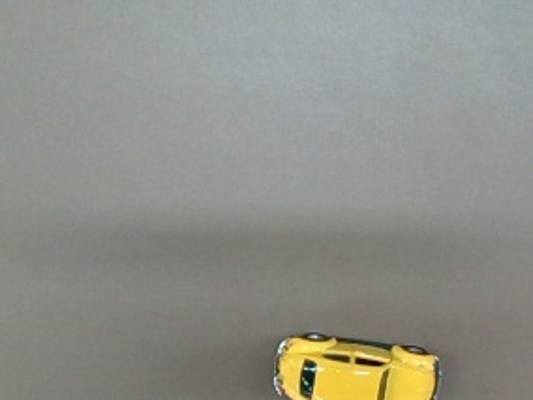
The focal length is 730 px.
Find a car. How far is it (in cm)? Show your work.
Pixel: (350, 376)
Edges: (274, 365), (437, 387)
Span in pixels = sqrt((437 - 274)**2 + (387 - 365)**2) = 164 px
True span ~ 11.1 cm
Distance = focal length * true span / span in pixels = 730 * 11.1 / 164 = 49.4 cm
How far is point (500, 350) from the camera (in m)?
0.506
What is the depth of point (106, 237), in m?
0.486
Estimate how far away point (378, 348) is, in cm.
49.6
